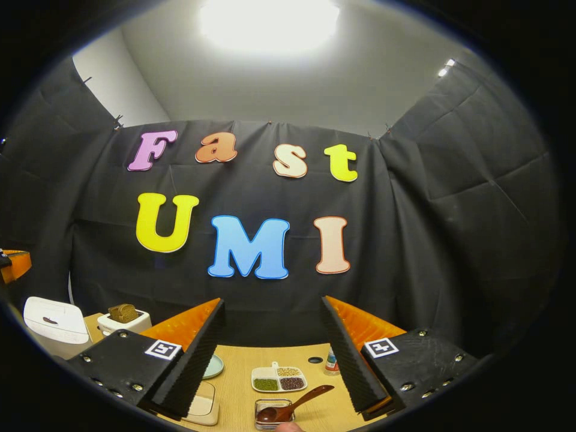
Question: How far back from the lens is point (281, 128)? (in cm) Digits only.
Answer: 109.9

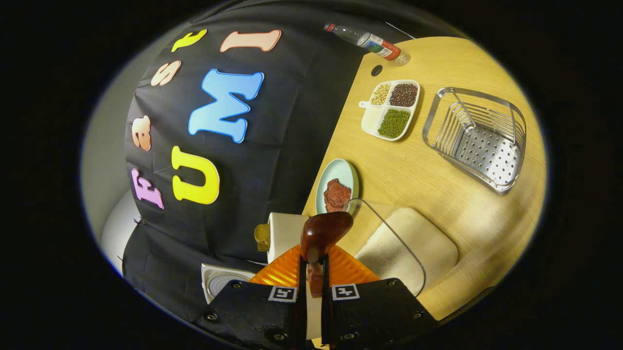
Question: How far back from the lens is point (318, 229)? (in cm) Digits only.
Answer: 8.9

